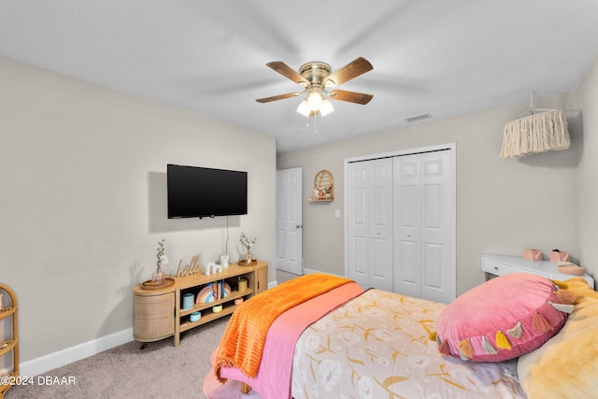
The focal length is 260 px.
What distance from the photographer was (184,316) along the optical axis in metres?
2.73

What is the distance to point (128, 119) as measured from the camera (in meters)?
2.50

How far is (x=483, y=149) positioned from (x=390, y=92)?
55.8 inches

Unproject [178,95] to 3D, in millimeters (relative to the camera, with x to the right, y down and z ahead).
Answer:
(-1193, -1031, 2535)

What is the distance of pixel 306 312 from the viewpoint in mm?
1729

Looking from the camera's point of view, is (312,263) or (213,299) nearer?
(213,299)

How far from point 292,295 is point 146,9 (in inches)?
80.9

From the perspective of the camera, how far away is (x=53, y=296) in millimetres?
2084

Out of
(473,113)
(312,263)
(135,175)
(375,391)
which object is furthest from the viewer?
(312,263)

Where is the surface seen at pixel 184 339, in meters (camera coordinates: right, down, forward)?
(-1.13, 1.39, 2.53)

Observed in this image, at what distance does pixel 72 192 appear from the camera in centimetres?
218

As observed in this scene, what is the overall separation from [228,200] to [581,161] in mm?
3532

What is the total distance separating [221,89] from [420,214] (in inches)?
113

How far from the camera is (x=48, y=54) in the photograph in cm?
185

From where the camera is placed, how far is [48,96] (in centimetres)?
207

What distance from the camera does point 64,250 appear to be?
7.00 ft

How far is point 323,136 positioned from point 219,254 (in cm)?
237

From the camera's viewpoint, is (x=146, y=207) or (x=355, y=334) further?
(x=146, y=207)

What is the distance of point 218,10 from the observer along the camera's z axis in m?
1.43

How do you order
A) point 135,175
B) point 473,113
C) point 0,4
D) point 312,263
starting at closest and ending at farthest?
point 0,4 < point 135,175 < point 473,113 < point 312,263

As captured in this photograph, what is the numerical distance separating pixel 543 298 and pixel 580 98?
7.41ft

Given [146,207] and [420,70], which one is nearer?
[420,70]

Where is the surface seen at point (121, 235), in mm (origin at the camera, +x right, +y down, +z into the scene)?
(-1705, 340, 2443)
